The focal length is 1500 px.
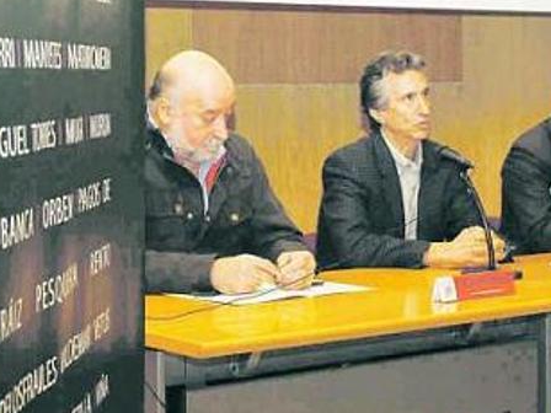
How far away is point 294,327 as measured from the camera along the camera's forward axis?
11.2 feet

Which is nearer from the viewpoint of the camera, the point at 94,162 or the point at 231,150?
the point at 94,162

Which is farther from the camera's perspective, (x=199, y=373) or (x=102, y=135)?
(x=199, y=373)

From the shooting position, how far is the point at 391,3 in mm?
4560

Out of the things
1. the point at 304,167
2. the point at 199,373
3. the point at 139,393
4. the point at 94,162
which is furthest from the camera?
the point at 304,167

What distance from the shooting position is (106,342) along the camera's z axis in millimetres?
1820

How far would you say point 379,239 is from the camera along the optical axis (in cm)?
447

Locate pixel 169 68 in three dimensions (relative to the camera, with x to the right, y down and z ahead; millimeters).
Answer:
(-290, -378, 4099)

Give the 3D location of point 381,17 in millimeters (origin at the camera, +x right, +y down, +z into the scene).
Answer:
(387, -687, 5454)

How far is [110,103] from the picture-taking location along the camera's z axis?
1840 millimetres

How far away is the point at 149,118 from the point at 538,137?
59.5 inches

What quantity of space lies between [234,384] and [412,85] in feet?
4.95

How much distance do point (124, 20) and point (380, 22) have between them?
3.54m

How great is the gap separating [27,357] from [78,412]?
0.96 ft

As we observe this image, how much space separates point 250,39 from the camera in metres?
5.16

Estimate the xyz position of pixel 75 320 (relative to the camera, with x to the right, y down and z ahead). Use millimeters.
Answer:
(-215, 122, 1611)

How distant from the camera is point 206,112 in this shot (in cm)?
405

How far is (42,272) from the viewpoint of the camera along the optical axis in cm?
144

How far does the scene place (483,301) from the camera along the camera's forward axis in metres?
3.90

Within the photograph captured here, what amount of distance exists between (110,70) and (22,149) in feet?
1.65

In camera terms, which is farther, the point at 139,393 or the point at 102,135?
the point at 139,393

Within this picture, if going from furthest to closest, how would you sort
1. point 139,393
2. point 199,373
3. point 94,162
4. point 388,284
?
point 388,284, point 199,373, point 139,393, point 94,162

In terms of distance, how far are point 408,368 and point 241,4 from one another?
3.75 feet
